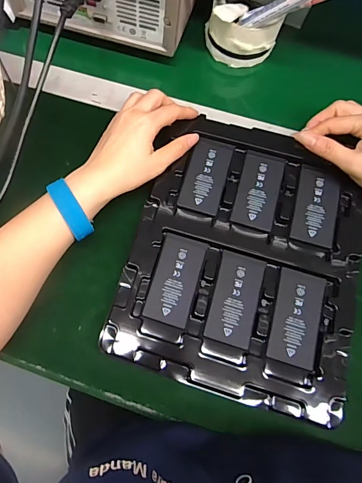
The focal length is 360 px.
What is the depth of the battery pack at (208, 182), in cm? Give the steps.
Opposite edges: (215, 141), (195, 212)
Physical size ≈ 7.9 cm
Size in the image = √((215 − 195)² + (212 − 141)²) = 74 px
Distance = focal length × physical size / size in the image = 360 × 7.9 / 74 = 38.4 cm
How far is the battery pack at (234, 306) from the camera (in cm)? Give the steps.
Opposite edges: (246, 256), (225, 344)
Physical size ≈ 8.7 cm
Size in the image = √((246 − 225)² + (344 − 256)²) = 90 px
Distance = focal length × physical size / size in the image = 360 × 8.7 / 90 = 34.8 cm
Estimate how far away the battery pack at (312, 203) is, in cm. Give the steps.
Opposite edges: (323, 173), (310, 244)
Physical size ≈ 7.5 cm
Size in the image = √((323 − 310)² + (244 − 173)²) = 72 px
Distance = focal length × physical size / size in the image = 360 × 7.5 / 72 = 37.5 cm
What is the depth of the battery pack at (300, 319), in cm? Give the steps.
Opposite edges: (305, 273), (289, 364)
Physical size ≈ 8.7 cm
Size in the image = √((305 − 289)² + (364 − 273)²) = 92 px
Distance = focal length × physical size / size in the image = 360 × 8.7 / 92 = 34.0 cm
